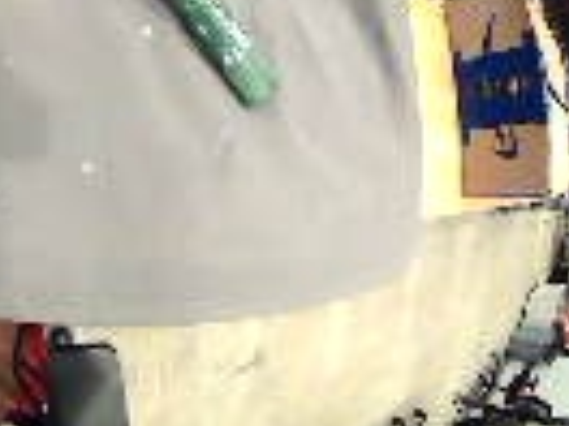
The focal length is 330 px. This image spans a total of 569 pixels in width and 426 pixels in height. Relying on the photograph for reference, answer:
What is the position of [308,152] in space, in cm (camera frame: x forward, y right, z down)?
(31.6, 2.3, -5.4)

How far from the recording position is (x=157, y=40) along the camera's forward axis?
21.1 centimetres

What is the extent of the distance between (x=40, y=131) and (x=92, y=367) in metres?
0.29

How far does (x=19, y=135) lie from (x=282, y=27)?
245mm

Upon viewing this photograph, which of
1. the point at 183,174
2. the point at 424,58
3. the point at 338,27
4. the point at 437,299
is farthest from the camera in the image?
the point at 437,299

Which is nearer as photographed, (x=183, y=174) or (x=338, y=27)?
(x=183, y=174)

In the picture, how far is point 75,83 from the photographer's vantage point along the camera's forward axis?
0.587 ft

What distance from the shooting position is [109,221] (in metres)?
0.21

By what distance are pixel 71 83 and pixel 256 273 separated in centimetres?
21.3

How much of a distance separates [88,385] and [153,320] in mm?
163

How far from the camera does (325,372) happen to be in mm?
1617

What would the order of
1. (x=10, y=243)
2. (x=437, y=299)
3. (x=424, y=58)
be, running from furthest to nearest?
(x=437, y=299), (x=424, y=58), (x=10, y=243)

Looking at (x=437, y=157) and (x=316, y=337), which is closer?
(x=437, y=157)

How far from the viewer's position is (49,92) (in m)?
0.17

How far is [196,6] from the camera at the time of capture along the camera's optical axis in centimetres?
20.3

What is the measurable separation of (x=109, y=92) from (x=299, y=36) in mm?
192

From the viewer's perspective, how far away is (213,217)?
26.2 centimetres

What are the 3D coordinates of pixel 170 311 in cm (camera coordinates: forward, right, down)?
(25.3, -8.2, 8.0)

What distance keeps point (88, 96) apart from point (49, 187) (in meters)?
0.07

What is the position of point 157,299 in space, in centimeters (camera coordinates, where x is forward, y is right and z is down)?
(24.4, -9.0, 6.9)

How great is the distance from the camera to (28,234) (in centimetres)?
17.8

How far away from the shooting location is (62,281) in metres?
0.20

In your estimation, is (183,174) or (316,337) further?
(316,337)
